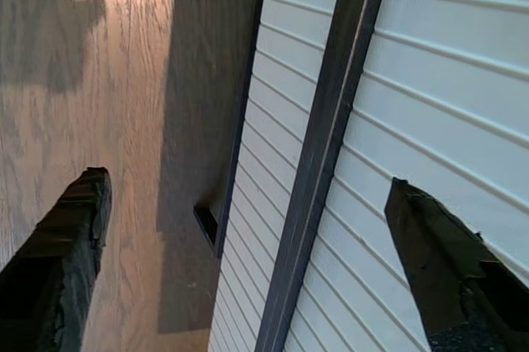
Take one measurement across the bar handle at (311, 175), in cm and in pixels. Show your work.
Actual span ≈ 2.4 cm
Edges: (296, 171), (331, 180)
Apparent span = sqrt((331 - 296)^2 + (180 - 171)^2) = 36 px
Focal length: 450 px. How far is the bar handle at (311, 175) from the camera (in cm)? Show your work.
Distance = focal length * actual span / apparent span = 450 * 2.4 / 36 = 30.0 cm
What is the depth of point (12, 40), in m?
0.443
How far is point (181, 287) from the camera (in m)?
0.670
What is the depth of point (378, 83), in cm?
23.5
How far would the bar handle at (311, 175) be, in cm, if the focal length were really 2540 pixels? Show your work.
Distance = focal length * actual span / apparent span = 2540 * 2.4 / 36 = 169.3 cm
